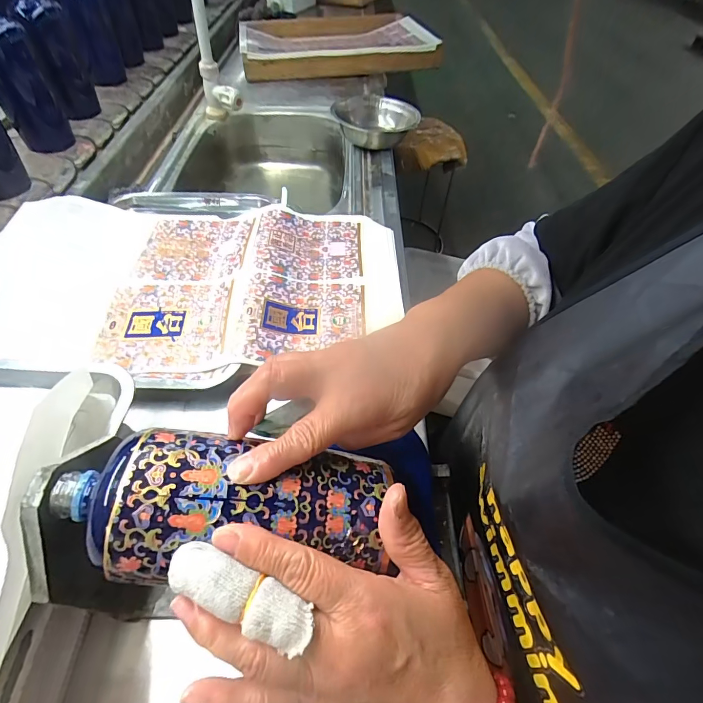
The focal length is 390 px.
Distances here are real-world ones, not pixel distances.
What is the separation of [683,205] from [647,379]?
114 millimetres

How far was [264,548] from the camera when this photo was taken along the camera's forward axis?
0.190 metres

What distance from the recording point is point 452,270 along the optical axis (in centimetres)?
120.0

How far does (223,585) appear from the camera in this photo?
0.178 metres

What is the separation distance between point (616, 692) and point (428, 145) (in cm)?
145.2

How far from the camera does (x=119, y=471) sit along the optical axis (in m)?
0.223

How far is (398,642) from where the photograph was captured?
18.2cm

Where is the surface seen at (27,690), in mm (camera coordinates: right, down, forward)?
(-189, 197, 229)

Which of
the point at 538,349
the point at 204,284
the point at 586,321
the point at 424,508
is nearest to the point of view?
the point at 586,321

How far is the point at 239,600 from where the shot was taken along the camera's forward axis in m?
0.178

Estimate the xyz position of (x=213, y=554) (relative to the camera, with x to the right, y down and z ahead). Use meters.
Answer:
(-0.066, 0.097, 0.187)

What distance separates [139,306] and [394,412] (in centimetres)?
37.5

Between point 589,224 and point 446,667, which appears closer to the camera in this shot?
point 446,667

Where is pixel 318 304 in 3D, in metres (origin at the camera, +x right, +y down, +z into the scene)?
(-0.040, -0.057, 0.473)

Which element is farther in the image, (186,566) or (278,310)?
(278,310)

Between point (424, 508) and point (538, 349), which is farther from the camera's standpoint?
point (424, 508)

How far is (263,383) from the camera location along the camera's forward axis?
0.715 ft

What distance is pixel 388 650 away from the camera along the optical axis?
17.9 cm

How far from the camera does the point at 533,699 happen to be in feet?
0.709

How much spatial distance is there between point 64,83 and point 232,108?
0.307 m

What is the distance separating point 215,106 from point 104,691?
3.221 feet

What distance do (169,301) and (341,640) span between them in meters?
0.411

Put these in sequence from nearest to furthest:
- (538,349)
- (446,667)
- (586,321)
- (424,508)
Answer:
(446,667)
(586,321)
(538,349)
(424,508)
